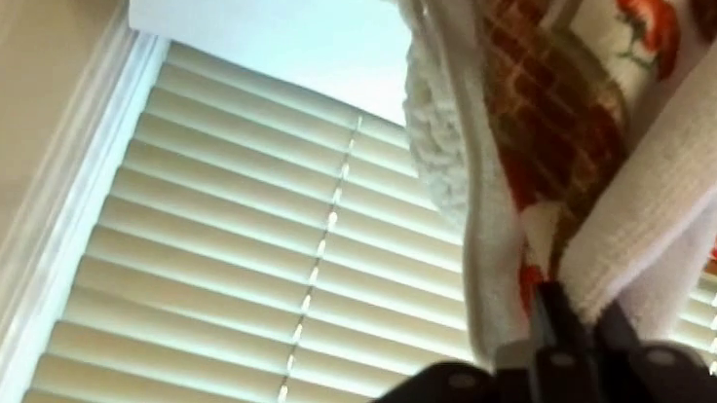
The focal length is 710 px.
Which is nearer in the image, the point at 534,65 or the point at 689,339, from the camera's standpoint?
the point at 534,65

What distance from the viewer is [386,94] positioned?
46.8 centimetres

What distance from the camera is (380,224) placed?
0.485m

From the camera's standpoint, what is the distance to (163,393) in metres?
0.415

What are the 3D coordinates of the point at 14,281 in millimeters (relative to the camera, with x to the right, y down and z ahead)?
(-180, 43, 403)

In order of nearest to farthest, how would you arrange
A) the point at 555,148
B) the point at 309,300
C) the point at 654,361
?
the point at 654,361 < the point at 555,148 < the point at 309,300

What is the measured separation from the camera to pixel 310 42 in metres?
0.437

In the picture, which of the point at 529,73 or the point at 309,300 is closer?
the point at 529,73

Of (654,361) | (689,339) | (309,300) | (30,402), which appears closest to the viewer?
(654,361)

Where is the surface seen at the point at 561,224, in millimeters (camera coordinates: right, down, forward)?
(44, 5, 150)

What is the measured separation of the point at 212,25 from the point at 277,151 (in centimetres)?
8.6

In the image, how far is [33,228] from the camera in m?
0.414

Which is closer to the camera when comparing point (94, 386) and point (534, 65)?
point (534, 65)

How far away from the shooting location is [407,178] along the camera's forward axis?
49.9 cm

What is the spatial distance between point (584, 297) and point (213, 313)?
32.3cm

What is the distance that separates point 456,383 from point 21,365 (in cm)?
34.4

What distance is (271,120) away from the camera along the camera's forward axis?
48.4 cm

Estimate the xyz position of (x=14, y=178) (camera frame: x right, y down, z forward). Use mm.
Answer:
(-185, -12, 418)

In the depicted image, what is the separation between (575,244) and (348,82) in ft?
1.104

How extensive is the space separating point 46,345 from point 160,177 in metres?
0.114

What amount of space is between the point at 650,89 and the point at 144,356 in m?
0.347

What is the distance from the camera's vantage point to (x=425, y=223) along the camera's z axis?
19.46 inches

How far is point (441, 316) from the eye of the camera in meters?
0.477
